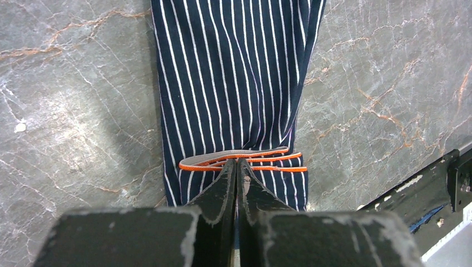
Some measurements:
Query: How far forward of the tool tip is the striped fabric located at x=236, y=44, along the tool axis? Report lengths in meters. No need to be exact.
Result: approx. 0.05 m
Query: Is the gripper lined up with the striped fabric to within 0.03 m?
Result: no
